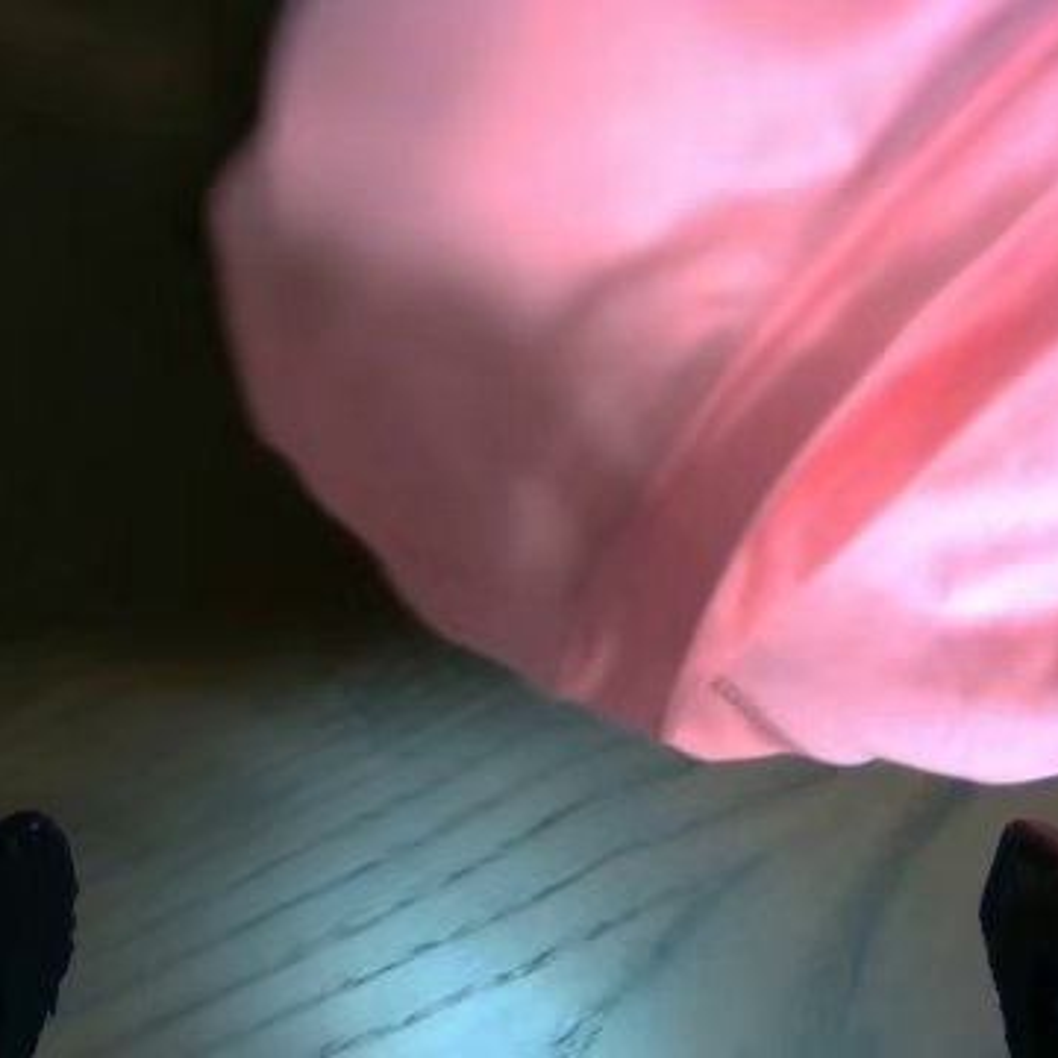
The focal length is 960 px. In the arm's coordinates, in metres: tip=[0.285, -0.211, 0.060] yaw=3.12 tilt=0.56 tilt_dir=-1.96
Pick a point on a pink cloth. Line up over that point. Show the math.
Pink cloth: pixel (974, 518)
Spot straight below the gripper: (421, 754)
Gap right in the picture ≈ 0.083 m
Gap up in the picture ≈ 0.041 m
Picture right, in the arm's axes = (cos(yaw), sin(yaw)) = (cos(3.12), sin(3.12)) = (-1.000, 0.022)
Picture up, in the arm's axes = (-sin(yaw), cos(yaw)) = (-0.022, -1.000)
Move = gap right × picture right + gap up × picture up = 0.083 × (-1.000, 0.022) + 0.041 × (-0.022, -1.000) = (-0.084, -0.039) m
New position = tip + move = (0.285, -0.211) + (-0.084, -0.039) = (0.201, -0.250) m
Distance to move = √((-0.084)² + (-0.039)²) = 0.093 m
Lined up to begin with (within 0.02 m)? 0.093 ≥ 0.02, so no
